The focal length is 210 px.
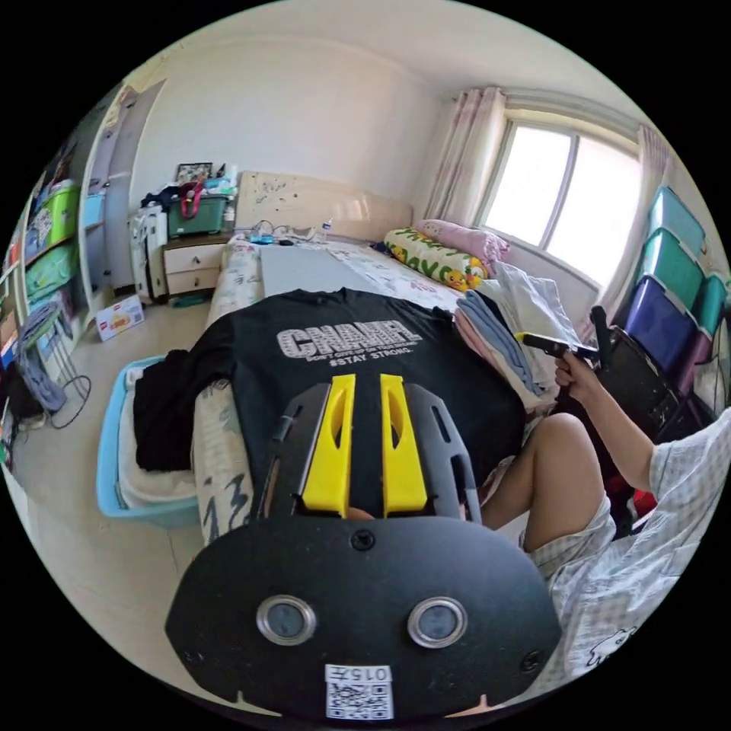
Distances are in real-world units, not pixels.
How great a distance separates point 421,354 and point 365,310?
22.8 cm

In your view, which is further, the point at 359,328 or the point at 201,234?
the point at 201,234

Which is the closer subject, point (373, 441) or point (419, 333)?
point (373, 441)

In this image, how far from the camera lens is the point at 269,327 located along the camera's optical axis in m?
0.436

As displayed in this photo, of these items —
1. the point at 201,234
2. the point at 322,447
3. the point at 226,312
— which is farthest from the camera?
the point at 201,234

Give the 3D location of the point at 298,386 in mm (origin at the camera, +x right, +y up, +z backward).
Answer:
(-108, -22, -323)

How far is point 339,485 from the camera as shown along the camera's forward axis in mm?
65

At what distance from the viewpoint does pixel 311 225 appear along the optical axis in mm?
1494

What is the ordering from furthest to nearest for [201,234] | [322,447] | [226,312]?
[201,234] > [226,312] > [322,447]

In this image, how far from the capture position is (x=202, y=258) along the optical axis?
3.645ft

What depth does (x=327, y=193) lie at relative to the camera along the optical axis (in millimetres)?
1656

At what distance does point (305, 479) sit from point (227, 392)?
1.005 ft

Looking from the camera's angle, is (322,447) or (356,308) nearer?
(322,447)

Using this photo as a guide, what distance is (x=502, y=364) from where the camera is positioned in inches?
20.06

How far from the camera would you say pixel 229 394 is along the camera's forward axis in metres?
0.292

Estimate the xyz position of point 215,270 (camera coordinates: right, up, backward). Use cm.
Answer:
(-112.0, 74.8, -122.7)

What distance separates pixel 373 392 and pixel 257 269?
2.673ft

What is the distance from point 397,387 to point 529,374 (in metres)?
0.530

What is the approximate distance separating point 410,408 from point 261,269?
0.962m

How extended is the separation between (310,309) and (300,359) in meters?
0.222

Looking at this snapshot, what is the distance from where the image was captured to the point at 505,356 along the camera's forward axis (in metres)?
0.509

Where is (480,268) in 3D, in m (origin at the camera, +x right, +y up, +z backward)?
(0.824, 0.764, -1.336)

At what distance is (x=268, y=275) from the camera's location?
72.5 centimetres
